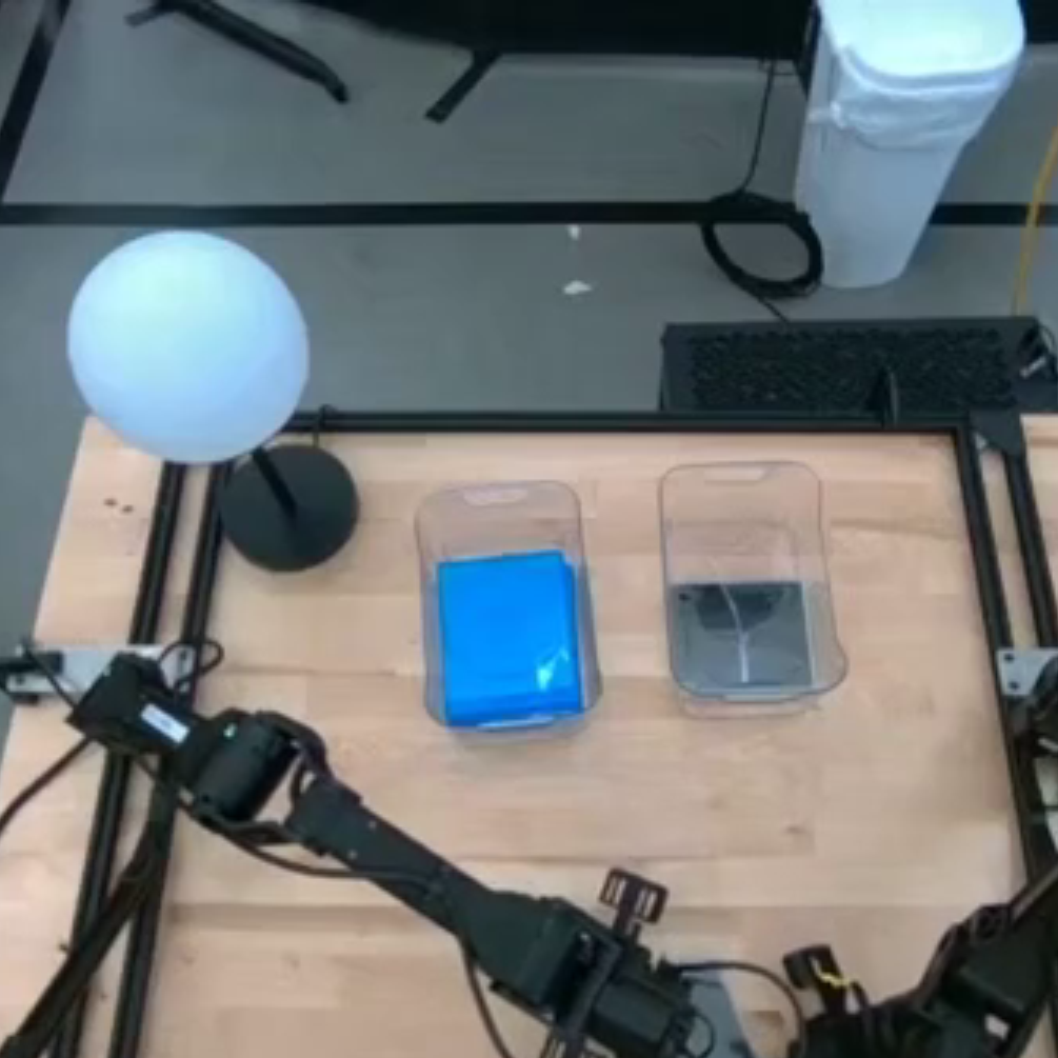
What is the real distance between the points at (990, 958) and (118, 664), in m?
0.77
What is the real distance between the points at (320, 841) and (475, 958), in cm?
13.5
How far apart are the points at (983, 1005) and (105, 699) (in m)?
0.77
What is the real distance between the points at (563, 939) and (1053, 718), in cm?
48.8
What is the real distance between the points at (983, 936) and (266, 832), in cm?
52.5
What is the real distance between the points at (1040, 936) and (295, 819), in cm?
52.6
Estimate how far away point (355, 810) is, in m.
0.69
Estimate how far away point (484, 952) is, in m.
0.70
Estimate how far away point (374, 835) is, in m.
0.69
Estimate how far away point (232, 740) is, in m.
0.72
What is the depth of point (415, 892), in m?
0.69
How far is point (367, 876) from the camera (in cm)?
68.5
